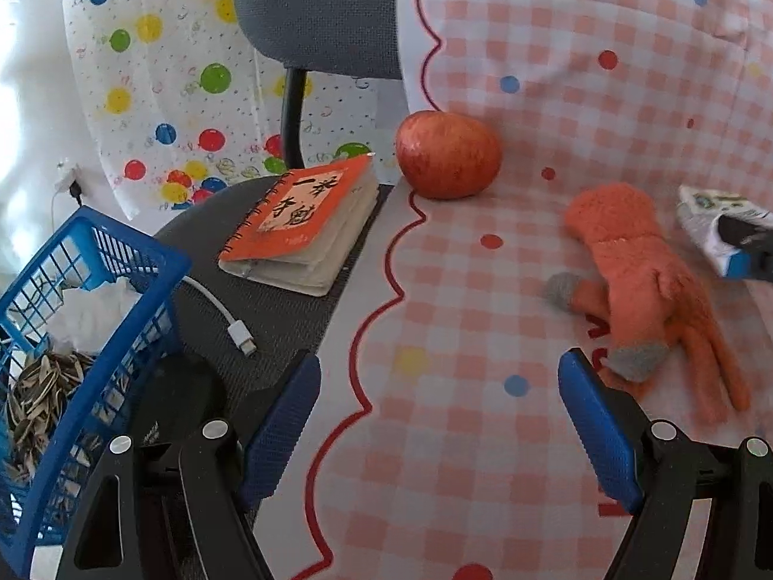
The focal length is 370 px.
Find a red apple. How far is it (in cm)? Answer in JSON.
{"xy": [449, 155], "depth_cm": 24.9}
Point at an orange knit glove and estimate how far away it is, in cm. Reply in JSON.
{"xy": [642, 283], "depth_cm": 16.3}
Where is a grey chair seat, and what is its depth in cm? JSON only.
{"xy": [268, 306], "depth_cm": 18.7}
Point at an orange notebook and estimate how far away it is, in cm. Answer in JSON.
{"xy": [304, 223], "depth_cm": 20.2}
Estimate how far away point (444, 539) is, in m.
0.11
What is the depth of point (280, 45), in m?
0.25
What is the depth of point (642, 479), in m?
0.06
